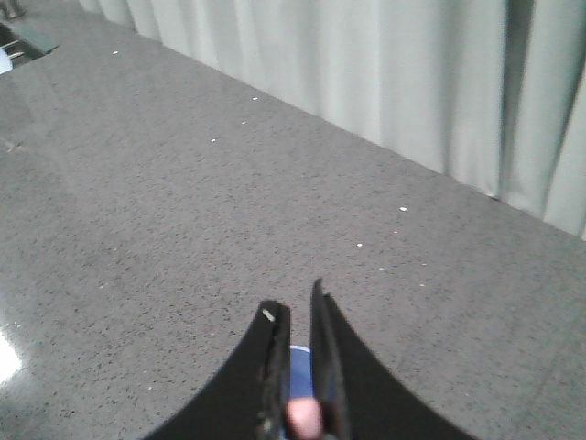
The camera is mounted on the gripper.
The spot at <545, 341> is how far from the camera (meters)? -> About 0.50 m
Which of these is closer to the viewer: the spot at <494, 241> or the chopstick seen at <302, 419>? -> The chopstick seen at <302, 419>
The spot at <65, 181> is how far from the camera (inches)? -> About 29 in
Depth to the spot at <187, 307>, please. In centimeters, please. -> About 55 cm
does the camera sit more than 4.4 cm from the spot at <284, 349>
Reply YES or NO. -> YES
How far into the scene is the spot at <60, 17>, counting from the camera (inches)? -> About 47 in
